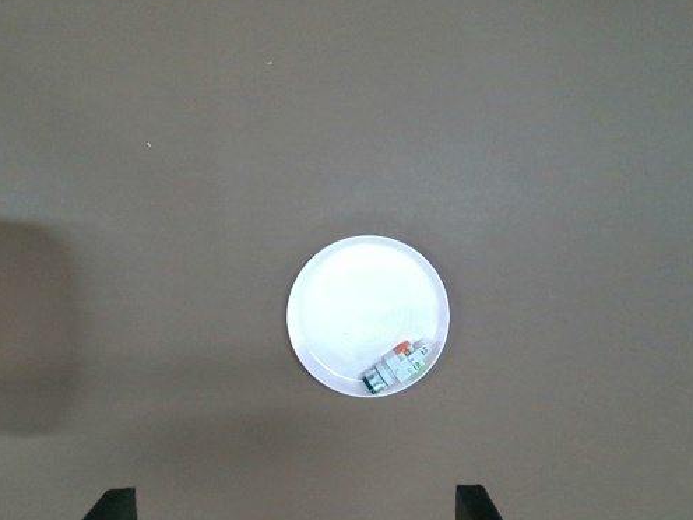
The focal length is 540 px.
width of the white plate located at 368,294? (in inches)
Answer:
7.3 in
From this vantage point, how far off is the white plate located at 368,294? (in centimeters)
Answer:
62.8 cm
